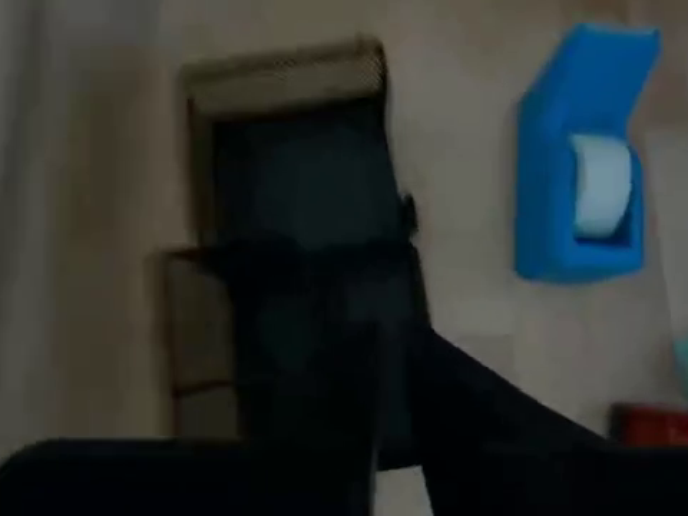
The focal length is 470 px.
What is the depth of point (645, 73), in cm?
21.7
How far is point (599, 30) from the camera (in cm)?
21.0
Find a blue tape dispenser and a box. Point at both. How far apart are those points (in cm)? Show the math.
Blue tape dispenser: at (588, 158), depth ≈ 20.6 cm
Box: at (285, 158), depth ≈ 26.3 cm
Difference in the image plane ≈ 14.3 cm
Depth difference = 26.3 − 20.6 = 5.7 cm
Distance = √(difference in the image plane² + depth difference²) = √(14.3² + 5.7²) = 15.4 cm
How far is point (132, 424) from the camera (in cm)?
25.3
